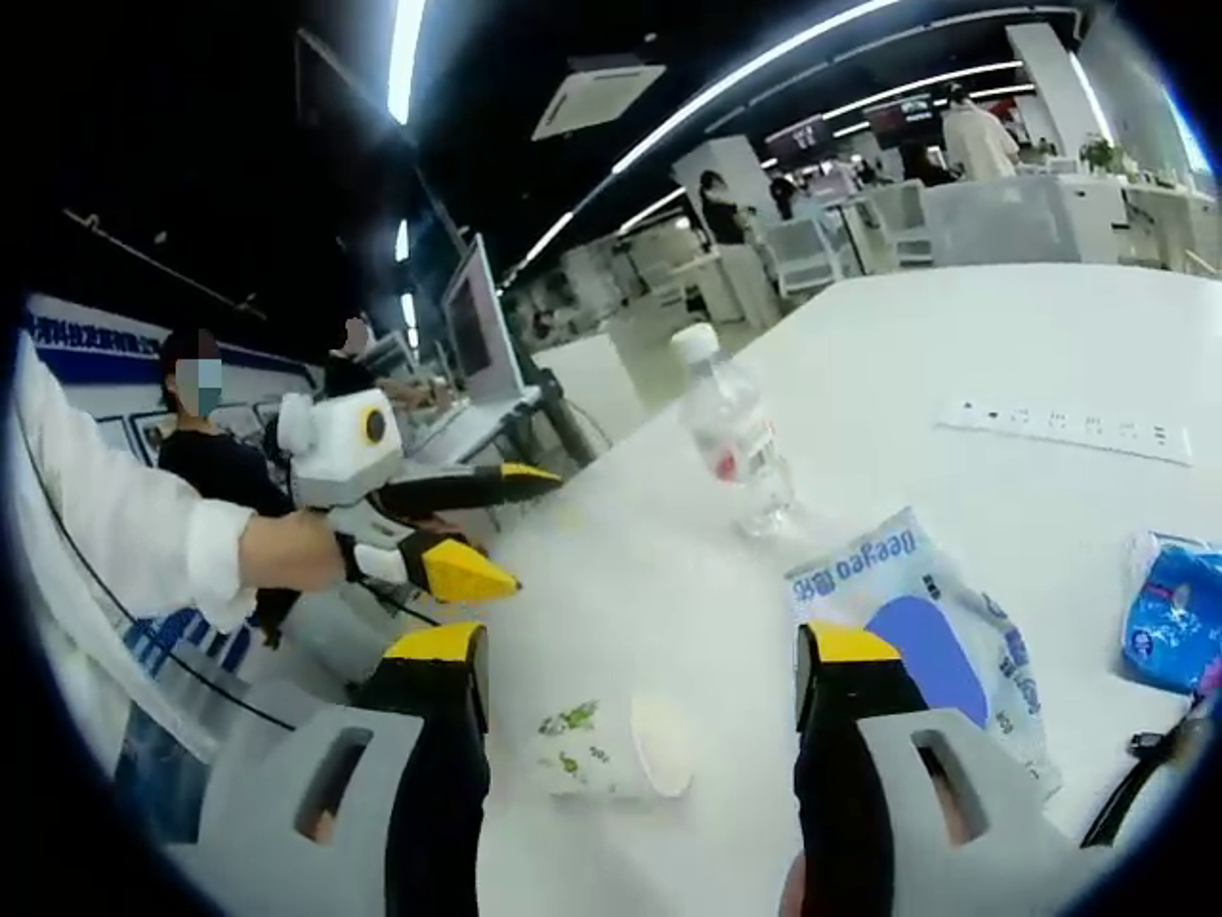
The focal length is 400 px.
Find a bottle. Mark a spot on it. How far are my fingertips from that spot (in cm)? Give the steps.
Where the fingertips would meet: pixel (665, 611), depth ≈ 12.8 cm
Bottle: pixel (722, 411), depth ≈ 27.0 cm
Forward = object depth − fingertip depth = 27.0 − 12.8 = 14.2 cm
Right of the fingertips ≈ 5.0 cm
Down from the fingertips ≈ -7.9 cm
Straight-line distance = √(forward² + right² + down²) = √(14.2² + 5.0² + (-7.9)²) = 17.0 cm
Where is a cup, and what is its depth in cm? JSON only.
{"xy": [604, 746], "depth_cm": 21.0}
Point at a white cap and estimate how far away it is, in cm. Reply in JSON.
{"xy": [697, 344], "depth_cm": 26.3}
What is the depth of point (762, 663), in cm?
21.6
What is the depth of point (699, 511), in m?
0.39
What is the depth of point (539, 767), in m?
0.21
